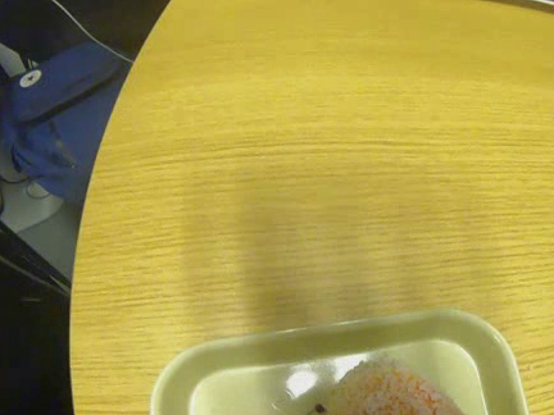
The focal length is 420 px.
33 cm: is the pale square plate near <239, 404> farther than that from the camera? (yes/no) no
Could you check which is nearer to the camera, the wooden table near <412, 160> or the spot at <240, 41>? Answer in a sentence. The wooden table near <412, 160> is the nearer one.
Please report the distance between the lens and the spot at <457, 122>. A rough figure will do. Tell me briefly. 22 cm or so.
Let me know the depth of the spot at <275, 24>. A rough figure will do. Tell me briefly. Roughly 28 cm.
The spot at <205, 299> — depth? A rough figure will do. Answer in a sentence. It's roughly 18 cm from the lens.
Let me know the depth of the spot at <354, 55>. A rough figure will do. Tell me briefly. Approximately 26 cm.
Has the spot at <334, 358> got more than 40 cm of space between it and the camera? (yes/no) no
